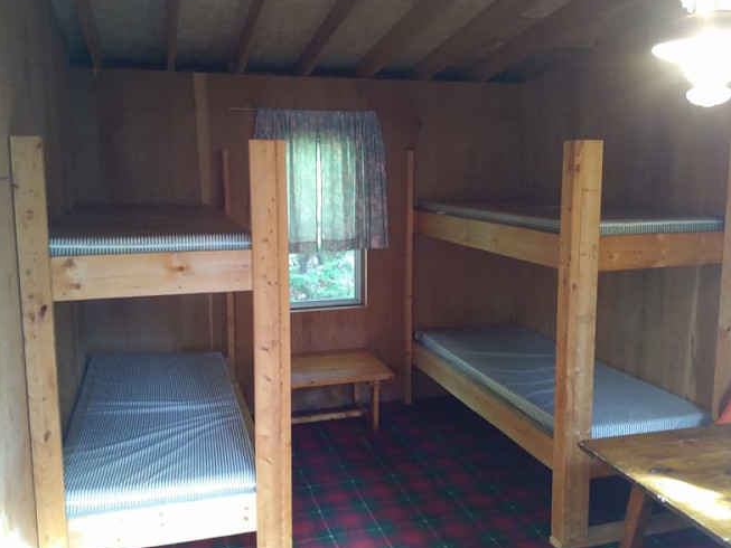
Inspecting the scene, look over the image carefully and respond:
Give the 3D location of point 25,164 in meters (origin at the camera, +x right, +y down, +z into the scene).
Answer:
(-1.12, -0.36, 2.23)

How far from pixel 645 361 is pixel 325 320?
6.71ft

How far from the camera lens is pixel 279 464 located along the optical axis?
246 centimetres

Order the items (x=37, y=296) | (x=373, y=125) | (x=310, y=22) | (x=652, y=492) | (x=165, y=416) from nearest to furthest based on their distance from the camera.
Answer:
(x=652, y=492) < (x=37, y=296) < (x=165, y=416) < (x=310, y=22) < (x=373, y=125)

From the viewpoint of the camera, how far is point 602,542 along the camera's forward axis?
9.79 feet

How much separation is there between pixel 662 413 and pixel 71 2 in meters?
3.43

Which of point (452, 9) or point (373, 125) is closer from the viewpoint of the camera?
point (452, 9)

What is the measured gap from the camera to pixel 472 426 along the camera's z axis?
439cm

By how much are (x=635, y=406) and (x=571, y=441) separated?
540 millimetres

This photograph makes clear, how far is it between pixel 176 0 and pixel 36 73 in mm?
702

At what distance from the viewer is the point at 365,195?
4.53m

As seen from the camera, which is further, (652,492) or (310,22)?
(310,22)

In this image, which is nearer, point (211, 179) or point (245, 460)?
point (245, 460)

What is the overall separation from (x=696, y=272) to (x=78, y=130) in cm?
347

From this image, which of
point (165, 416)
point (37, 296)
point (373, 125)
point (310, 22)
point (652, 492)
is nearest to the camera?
point (652, 492)

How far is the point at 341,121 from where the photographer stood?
445cm

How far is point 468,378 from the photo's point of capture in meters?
3.91

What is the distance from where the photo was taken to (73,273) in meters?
2.29

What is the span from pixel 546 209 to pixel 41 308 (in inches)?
98.2

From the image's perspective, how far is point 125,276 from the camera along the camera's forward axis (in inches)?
91.1

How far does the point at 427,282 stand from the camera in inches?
192

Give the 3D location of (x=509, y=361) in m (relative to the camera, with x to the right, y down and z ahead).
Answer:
(0.84, 0.51, 4.02)

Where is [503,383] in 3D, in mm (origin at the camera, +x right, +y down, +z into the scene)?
(719, 570, 3591)
